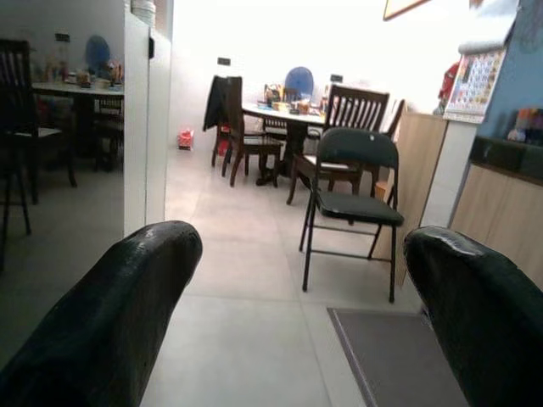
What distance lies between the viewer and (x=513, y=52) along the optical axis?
1.19 m

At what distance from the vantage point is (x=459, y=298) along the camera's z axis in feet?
0.25

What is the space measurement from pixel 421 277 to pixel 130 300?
0.245 ft

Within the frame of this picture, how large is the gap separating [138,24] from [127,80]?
20.5 centimetres

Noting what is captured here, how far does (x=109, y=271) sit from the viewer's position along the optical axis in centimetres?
6.7

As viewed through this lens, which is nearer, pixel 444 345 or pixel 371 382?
pixel 444 345

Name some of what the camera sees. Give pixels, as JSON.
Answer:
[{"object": "dining table", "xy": [283, 114]}]

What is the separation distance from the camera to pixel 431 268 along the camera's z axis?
0.293ft

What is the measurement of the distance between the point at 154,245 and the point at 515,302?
75mm

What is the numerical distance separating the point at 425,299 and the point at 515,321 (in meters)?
0.03

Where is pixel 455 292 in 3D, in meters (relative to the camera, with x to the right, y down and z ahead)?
(0.042, 0.021, 0.079)

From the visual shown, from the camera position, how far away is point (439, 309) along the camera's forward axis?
0.09 m

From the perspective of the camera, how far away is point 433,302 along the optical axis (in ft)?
0.29

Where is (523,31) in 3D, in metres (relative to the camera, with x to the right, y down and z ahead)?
(0.852, -0.589, 1.168)

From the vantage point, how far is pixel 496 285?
6.9 centimetres

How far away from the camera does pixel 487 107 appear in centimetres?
125.1

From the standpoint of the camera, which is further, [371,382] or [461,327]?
[371,382]
